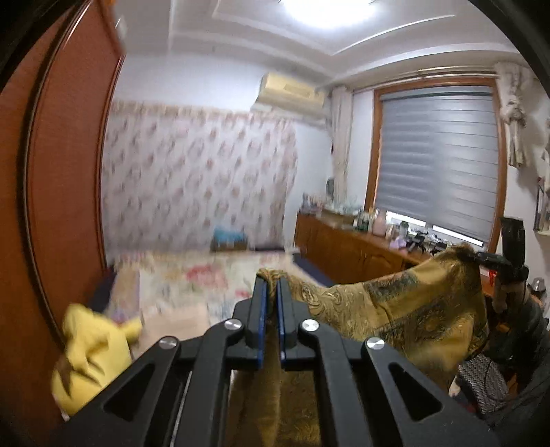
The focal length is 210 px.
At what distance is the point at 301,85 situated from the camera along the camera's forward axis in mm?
2032

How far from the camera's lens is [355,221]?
2078 mm

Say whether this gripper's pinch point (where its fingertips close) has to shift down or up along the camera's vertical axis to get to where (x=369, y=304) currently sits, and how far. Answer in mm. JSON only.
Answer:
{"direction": "down", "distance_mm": 30}

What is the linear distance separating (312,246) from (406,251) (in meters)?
1.127

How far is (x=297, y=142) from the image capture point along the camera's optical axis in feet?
7.872

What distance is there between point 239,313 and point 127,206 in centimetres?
221.7

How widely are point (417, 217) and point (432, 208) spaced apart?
19.1 cm

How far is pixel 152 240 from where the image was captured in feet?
6.391

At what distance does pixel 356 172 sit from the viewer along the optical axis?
7.421ft

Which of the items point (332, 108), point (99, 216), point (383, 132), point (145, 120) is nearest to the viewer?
point (99, 216)

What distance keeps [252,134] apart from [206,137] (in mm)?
504

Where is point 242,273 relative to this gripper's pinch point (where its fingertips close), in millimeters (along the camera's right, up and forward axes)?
(-205, -271, 1280)

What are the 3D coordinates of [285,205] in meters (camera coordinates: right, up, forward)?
(0.153, 0.278, 2.556)

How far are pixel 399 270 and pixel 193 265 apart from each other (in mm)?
1525

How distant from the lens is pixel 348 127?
2185 mm

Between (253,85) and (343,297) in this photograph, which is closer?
(343,297)

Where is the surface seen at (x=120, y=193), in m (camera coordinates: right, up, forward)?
(-1.512, 0.351, 1.682)

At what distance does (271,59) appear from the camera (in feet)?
5.938

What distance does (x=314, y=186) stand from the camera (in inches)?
105.24

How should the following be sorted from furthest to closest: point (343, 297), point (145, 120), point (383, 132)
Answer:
point (383, 132) > point (145, 120) > point (343, 297)

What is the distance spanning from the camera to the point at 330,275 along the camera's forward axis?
2128mm

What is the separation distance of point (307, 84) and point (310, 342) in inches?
107.82

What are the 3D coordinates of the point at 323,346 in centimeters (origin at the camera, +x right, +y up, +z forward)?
(1.8, -4.1, 6.4)

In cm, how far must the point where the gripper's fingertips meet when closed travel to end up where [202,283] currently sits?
119.1

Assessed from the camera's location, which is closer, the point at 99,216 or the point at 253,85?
the point at 99,216

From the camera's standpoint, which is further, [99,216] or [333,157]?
[333,157]

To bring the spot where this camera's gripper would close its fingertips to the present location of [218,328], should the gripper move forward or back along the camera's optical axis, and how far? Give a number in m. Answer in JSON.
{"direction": "back", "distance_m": 0.057}
